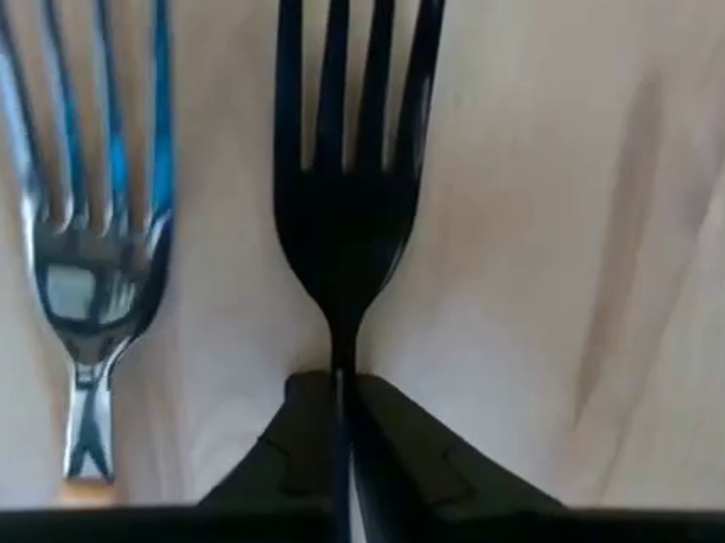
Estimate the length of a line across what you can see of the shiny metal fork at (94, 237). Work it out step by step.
Physical span ~ 2.2 cm
Edge pixels: (25, 244), (171, 230)
Span in the image = sqrt((171 - 25)**2 + (244 - 230)**2) = 147 px
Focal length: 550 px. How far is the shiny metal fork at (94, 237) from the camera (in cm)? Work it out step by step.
Depth = focal length * physical span / span in the image = 550 * 2.2 / 147 = 8.2 cm
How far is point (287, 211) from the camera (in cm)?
8.5
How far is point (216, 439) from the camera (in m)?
0.100
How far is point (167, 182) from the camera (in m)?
0.081
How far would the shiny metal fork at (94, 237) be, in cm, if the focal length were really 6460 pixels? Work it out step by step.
Depth = focal length * physical span / span in the image = 6460 * 2.2 / 147 = 96.7 cm
